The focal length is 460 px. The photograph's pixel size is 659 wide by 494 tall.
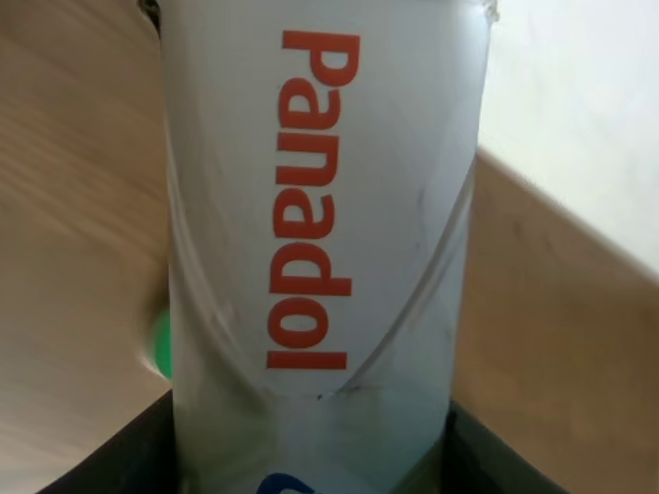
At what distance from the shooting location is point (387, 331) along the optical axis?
6.3cm

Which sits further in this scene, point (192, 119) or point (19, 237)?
point (19, 237)

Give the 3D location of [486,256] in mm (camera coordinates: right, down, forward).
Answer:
(228, 14, 685)

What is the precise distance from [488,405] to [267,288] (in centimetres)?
66.5

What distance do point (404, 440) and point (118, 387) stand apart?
402 millimetres

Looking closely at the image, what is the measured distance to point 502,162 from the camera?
2.361ft

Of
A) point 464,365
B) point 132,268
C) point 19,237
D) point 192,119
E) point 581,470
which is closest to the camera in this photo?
point 192,119

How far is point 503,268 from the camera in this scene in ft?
2.308

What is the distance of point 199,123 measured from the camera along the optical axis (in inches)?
2.34

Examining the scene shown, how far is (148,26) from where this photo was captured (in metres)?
0.453

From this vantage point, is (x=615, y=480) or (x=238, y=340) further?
(x=615, y=480)

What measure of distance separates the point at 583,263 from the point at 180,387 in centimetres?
88.2

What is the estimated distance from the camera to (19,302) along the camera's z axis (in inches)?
14.47

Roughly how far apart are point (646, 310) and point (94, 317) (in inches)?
38.44

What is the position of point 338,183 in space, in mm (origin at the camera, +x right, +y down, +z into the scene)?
(1, -8, 60)

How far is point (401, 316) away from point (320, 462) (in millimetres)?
24

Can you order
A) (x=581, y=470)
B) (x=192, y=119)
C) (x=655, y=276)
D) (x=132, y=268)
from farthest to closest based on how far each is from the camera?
1. (x=655, y=276)
2. (x=581, y=470)
3. (x=132, y=268)
4. (x=192, y=119)

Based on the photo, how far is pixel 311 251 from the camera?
61 mm

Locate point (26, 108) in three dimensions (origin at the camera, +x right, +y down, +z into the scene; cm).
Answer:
(-26.7, -12.3, 38.6)

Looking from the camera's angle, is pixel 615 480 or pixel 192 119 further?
pixel 615 480

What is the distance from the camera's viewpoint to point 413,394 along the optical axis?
2.62 inches

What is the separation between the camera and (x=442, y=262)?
0.064 m
